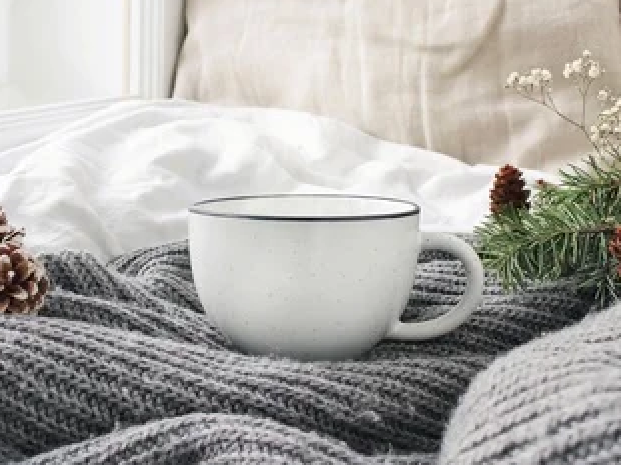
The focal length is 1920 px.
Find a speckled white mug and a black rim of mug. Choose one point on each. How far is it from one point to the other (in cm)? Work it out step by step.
Speckled white mug: pixel (318, 272), depth ≈ 87.7 cm
Black rim of mug: pixel (306, 218), depth ≈ 87.2 cm
Offset in the image plane ≈ 2.5 cm
Depth offset = 87.7 − 87.2 = 0.5 cm
Total distance = √(offset in the image plane² + depth offset²) = √(2.5² + 0.5²) = 2.5 cm
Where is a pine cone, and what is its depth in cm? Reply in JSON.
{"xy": [4, 280], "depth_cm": 87.6}
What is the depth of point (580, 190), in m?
0.991
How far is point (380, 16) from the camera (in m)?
1.264
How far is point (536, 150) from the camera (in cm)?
119.9
